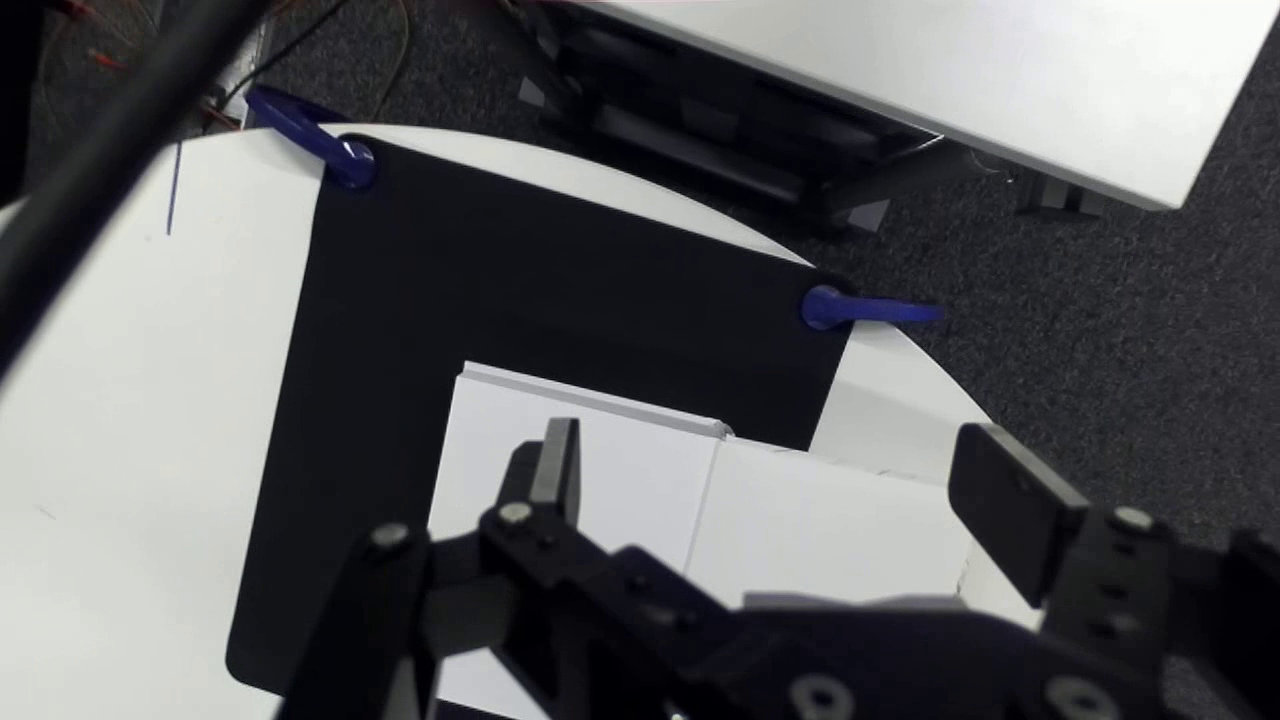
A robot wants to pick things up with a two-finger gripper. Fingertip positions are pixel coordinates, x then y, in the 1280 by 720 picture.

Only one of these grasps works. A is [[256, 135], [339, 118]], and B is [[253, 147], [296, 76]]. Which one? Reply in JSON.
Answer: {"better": "B", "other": "slips"}

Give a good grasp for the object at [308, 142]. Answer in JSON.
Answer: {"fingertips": [[293, 156], [319, 105]]}

